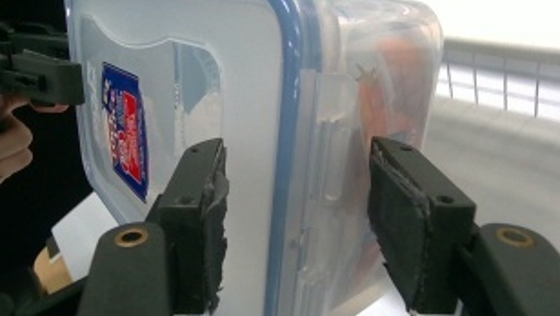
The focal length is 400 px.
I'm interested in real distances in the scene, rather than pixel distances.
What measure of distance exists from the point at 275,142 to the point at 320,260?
0.037m

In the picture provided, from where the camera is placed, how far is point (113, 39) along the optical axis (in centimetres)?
19.1

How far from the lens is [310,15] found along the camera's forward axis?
0.083m

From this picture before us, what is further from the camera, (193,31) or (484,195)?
(484,195)

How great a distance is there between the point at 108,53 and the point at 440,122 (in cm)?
30.2

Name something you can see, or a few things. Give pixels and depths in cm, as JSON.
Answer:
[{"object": "container", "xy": [188, 39], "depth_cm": 13.0}]

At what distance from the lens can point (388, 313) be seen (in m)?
0.297

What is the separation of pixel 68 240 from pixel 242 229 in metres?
0.490

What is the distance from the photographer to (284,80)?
0.086 m

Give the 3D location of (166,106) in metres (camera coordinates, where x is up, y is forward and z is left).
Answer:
(0.022, 0.164, 0.048)

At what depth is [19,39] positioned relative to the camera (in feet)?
0.804

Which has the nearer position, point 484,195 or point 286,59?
point 286,59

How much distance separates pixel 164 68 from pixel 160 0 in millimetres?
28

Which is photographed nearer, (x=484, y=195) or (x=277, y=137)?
(x=277, y=137)

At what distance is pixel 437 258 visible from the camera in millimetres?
74

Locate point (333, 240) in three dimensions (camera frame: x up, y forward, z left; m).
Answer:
(-0.023, 0.110, -0.015)

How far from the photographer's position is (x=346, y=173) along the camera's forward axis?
10.2 centimetres

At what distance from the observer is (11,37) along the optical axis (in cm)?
24.5
